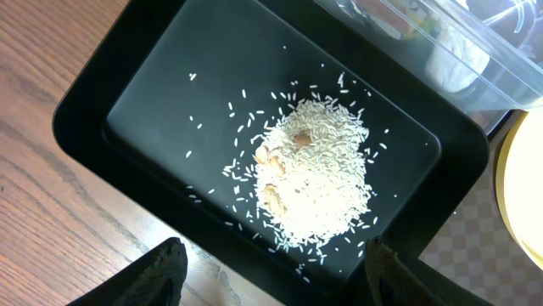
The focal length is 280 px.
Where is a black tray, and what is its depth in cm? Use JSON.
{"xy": [127, 132], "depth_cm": 22.7}
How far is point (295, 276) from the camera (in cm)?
23.5
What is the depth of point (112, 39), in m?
0.188
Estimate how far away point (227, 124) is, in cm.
22.7
